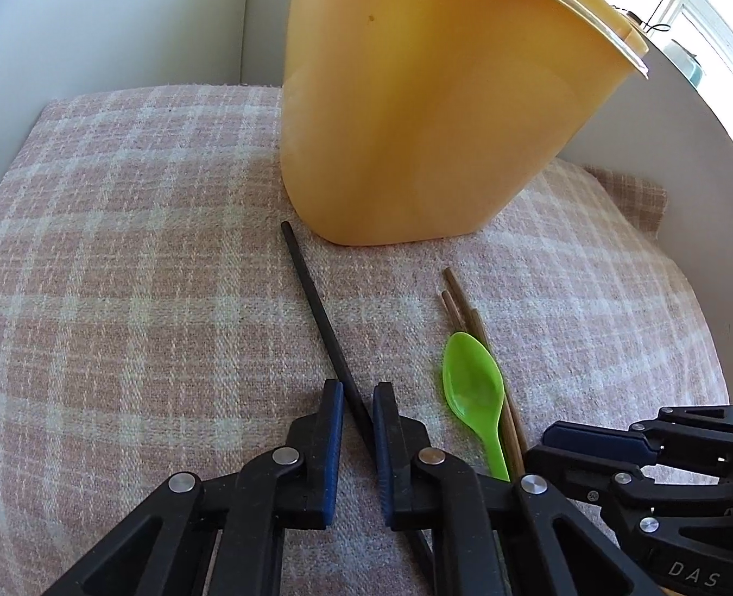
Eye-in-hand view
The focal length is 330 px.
the point at (445, 453) distance from viewpoint - 76 mm.
farther from viewpoint the point at (289, 161) vs the point at (132, 73) - The point at (132, 73).
farther target (the point at (592, 217), the point at (355, 64)) - The point at (592, 217).
range to the point at (351, 335) - 135 mm.
direct distance the point at (351, 335)–the point at (258, 64) - 436 mm.
viewer distance to the point at (258, 64) - 367 mm.
